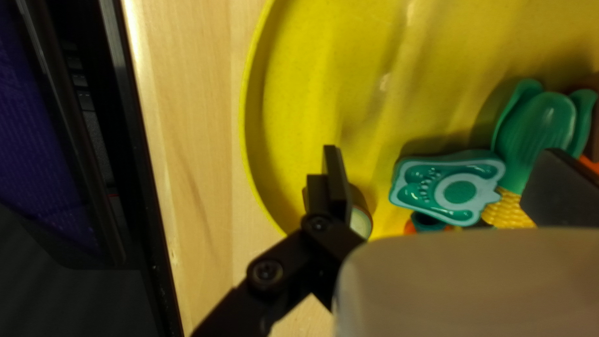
Work out how far the teal toy is from the camera's viewpoint. (Unit: centimetres) Answer: 18.3 cm.
Between the teal toy @ (459, 191) and the green husk @ (540, 127), how far is it? (Unit: centimetres) Answer: 4.8 cm.
The teal toy — how wide is it in reality? (Unit: centimetres) Answer: 5.5 cm.
